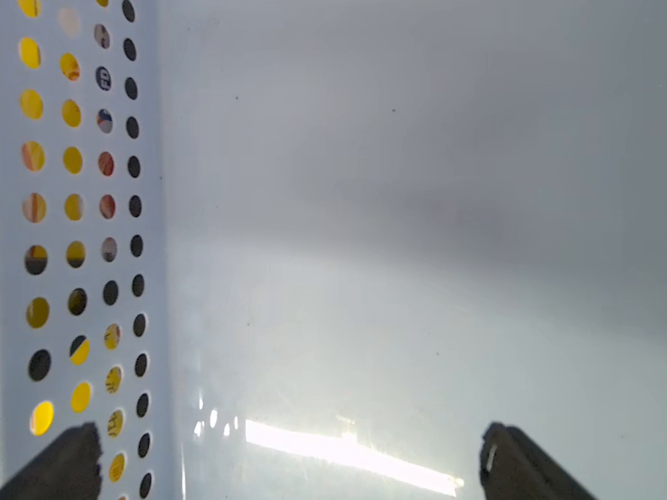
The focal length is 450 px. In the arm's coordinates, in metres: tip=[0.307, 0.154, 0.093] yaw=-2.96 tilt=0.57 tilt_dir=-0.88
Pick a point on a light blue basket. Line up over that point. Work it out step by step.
Light blue basket: at (524, 150)
Where the gripper would land: (348, 353)
Error right in the image ≈ 0.061 m
Error up in the image ≈ 0.070 m
Image right, in the arm's axes = (cos(yaw), sin(yaw)) = (cos(-2.96), sin(-2.96)) = (-0.984, -0.181)
Image up, in the arm's axes = (-sin(yaw), cos(yaw)) = (0.181, -0.984)
Move = error right × image right + error up × image up = 0.061 × (-0.984, -0.181) + 0.070 × (0.181, -0.984) = (-0.047, -0.080) m
New position = tip + move = (0.307, 0.154) + (-0.047, -0.080) = (0.260, 0.074) m
Distance to move = √((-0.047)² + (-0.080)²) = 0.093 m
Lined up to begin with (within 0.02 m)? 0.093 ≥ 0.02, so no
